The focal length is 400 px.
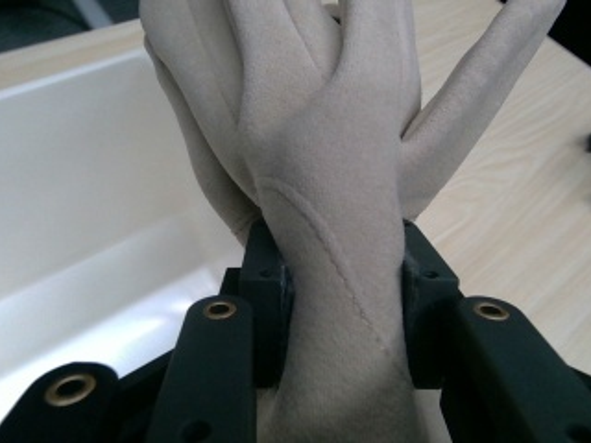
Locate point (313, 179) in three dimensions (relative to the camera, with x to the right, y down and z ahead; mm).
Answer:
(4, -9, 84)

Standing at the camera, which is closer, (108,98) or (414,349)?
(414,349)

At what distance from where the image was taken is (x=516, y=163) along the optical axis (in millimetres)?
408

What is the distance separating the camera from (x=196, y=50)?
110 millimetres

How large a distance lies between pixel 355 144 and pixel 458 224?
30.0cm

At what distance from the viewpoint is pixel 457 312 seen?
72 millimetres

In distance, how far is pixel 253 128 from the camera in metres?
0.09

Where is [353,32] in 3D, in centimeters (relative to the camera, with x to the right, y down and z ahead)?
(1.4, -4.6, 9.7)

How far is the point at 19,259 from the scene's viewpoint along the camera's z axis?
0.25 metres

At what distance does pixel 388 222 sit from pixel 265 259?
0.091 feet

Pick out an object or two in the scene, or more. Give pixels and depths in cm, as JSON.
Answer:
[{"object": "glove", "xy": [338, 167], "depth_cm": 8.6}, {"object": "white box", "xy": [43, 213], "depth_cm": 23.9}]

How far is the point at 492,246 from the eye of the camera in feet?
1.15

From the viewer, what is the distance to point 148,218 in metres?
0.30

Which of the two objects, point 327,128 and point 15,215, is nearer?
point 327,128

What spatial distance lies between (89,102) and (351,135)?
0.17 meters

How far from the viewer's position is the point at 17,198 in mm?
222

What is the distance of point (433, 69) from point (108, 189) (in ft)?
1.25
